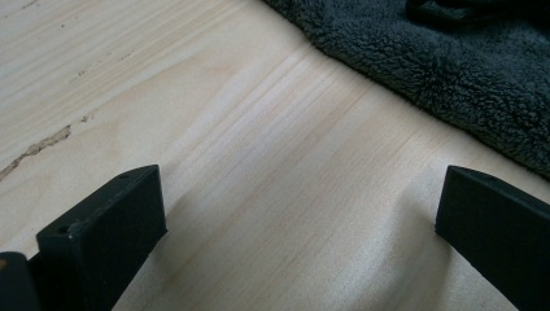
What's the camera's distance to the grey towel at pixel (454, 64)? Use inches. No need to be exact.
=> 4 inches
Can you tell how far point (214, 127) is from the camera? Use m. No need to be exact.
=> 0.11 meters
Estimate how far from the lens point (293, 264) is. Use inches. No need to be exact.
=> 4 inches
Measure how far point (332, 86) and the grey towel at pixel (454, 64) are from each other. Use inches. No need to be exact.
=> 2 inches
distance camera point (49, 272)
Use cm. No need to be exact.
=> 5 centimeters
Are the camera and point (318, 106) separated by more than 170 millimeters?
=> No
